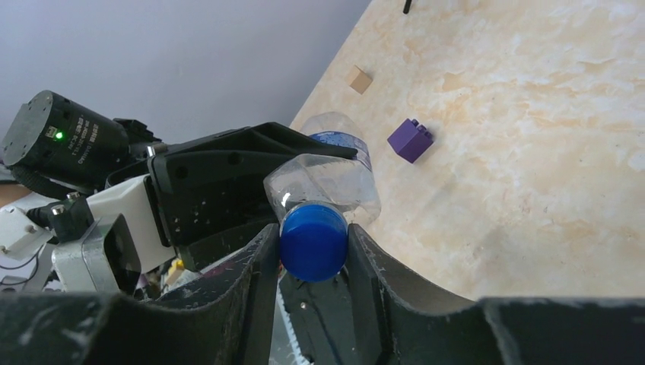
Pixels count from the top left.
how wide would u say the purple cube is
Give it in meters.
0.046
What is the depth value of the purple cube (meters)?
0.394
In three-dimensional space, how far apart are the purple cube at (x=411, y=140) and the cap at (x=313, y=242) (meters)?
0.290
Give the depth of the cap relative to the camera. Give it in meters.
0.137
